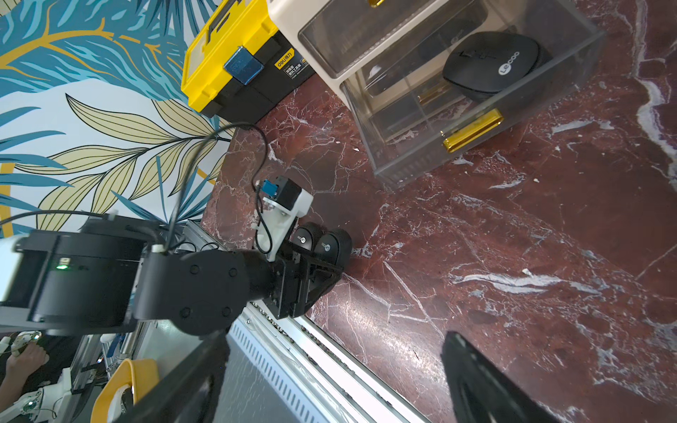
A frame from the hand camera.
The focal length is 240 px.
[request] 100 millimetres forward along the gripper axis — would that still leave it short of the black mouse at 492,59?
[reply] yes
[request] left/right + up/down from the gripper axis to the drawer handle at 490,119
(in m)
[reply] right by 0.135 metres, up by 0.060 metres
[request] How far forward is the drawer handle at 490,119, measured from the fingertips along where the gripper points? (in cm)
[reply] about 15.4 centimetres
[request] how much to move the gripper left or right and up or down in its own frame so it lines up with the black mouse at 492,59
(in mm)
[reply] right by 151 millimetres, up by 105 millimetres
